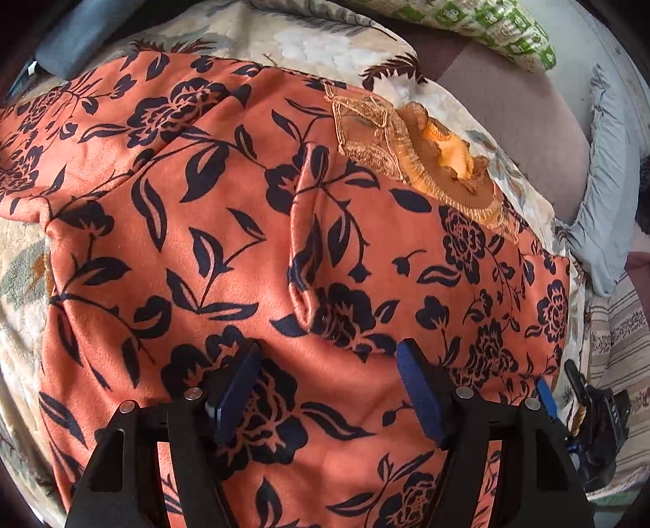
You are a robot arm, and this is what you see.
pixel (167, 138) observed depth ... 11cm
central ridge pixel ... (307, 243)
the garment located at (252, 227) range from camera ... 13cm
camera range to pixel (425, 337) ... 16cm
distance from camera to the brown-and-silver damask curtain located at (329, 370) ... No brown-and-silver damask curtain in this image
